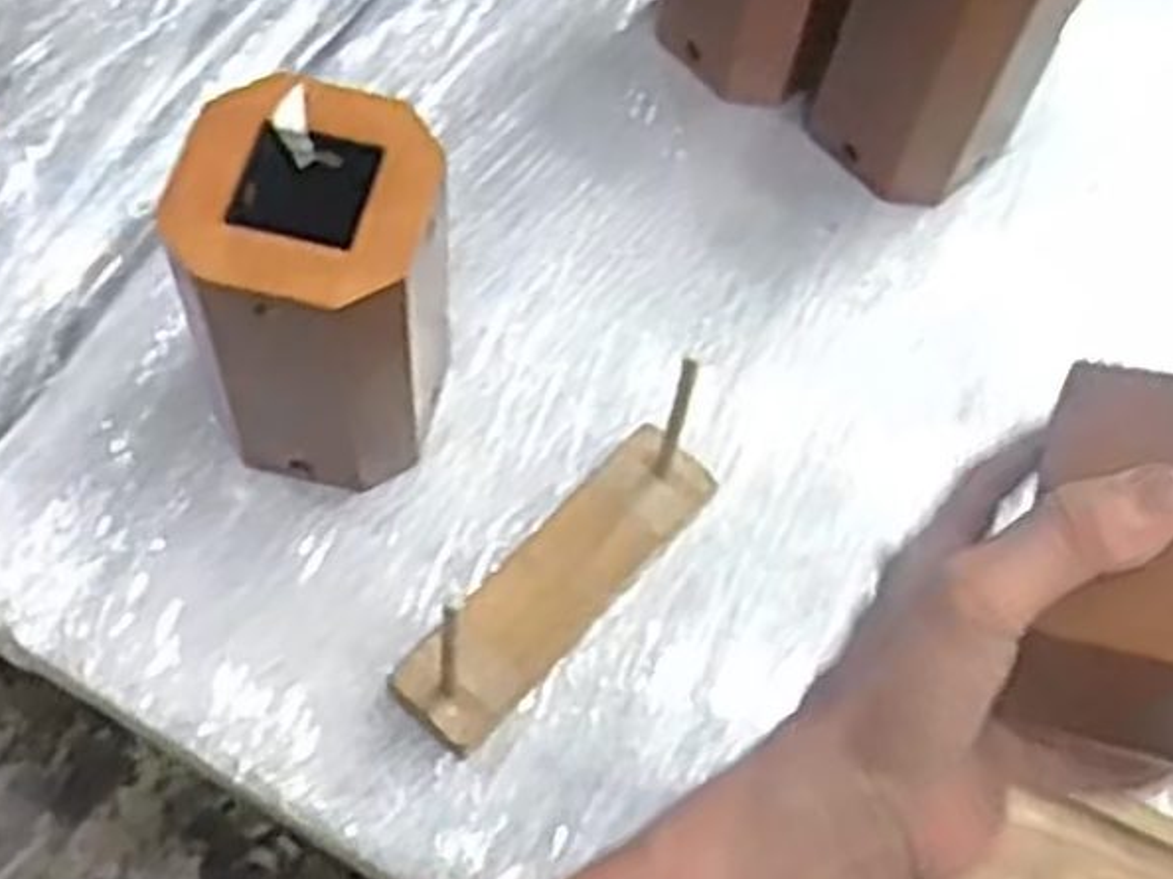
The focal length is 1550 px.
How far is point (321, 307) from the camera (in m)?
0.605
